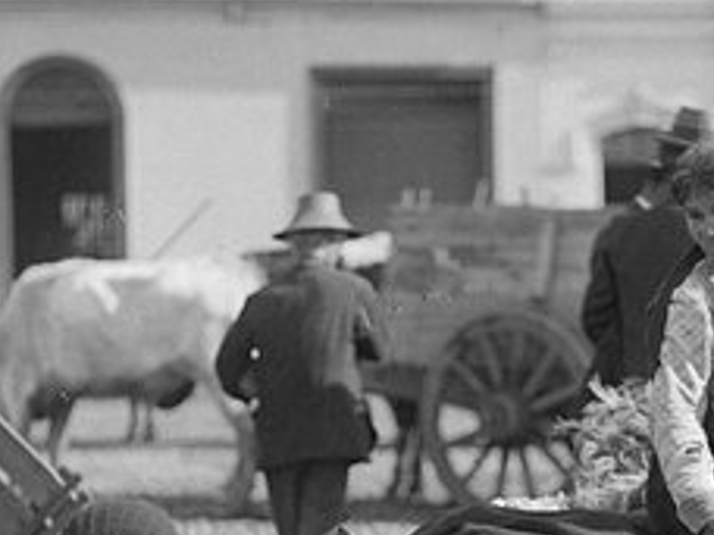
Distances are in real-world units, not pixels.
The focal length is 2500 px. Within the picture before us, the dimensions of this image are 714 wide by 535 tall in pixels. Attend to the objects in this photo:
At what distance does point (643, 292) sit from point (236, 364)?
1.86 meters

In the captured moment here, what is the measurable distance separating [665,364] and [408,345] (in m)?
7.55

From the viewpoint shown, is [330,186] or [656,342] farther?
[330,186]

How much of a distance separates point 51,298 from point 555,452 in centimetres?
297

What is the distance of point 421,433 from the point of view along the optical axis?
41.8 feet

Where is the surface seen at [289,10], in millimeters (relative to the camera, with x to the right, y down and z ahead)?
(-642, -2469, 24278)

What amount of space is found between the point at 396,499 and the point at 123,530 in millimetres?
9672

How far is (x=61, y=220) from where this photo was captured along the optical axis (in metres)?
25.2

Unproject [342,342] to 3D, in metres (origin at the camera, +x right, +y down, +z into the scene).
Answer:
(-0.05, 0.27, 9.11)

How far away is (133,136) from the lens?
24.2 metres

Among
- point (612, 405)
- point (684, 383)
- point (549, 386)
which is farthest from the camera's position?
point (549, 386)

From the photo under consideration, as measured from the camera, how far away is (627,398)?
22.6 ft

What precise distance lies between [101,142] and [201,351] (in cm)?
1166

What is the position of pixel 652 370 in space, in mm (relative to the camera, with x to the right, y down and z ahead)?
(650, 227, 5471)

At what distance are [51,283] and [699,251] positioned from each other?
8.77m

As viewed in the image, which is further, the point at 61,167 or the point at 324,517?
the point at 61,167

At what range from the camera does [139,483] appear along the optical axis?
1481 cm

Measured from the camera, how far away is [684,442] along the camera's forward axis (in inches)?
205

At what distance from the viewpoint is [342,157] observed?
80.5ft

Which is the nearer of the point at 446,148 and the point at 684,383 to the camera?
the point at 684,383

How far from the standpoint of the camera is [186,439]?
18008 mm

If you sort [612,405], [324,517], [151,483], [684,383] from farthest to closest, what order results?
[151,483], [324,517], [612,405], [684,383]

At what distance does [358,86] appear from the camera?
964 inches
